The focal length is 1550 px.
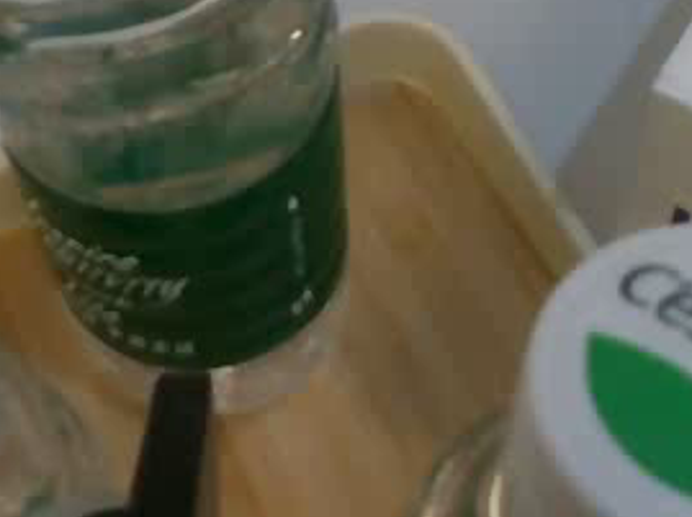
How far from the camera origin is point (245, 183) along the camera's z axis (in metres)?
0.250

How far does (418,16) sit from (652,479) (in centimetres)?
26.7

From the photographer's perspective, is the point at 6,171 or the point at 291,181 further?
the point at 6,171

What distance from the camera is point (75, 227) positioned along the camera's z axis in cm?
26.0

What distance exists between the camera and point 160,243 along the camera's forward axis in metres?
0.258

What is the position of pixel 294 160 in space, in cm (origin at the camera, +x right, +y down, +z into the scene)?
(-0.8, -1.6, 25.5)

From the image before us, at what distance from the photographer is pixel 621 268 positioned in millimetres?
140

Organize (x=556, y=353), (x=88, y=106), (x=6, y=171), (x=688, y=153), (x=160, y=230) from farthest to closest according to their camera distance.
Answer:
1. (x=6, y=171)
2. (x=688, y=153)
3. (x=160, y=230)
4. (x=88, y=106)
5. (x=556, y=353)

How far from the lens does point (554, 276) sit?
1.132 feet

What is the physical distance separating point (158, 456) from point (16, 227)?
21.5cm

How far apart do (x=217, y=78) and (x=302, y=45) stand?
0.017 m

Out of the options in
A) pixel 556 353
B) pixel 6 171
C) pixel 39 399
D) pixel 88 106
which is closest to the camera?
pixel 556 353

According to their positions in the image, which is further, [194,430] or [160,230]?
[160,230]

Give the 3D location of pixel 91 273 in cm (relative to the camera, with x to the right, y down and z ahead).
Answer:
(-4.5, 0.3, 27.5)

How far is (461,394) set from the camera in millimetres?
335

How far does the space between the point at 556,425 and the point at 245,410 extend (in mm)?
203

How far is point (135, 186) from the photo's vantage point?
24.3cm

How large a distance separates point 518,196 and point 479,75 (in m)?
0.028

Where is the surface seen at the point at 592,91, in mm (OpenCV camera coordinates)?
(59, -40, 372)

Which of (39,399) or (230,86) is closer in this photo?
(39,399)

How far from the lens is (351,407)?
33.5 centimetres

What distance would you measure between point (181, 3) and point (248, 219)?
0.054m

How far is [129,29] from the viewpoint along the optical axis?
21.4cm
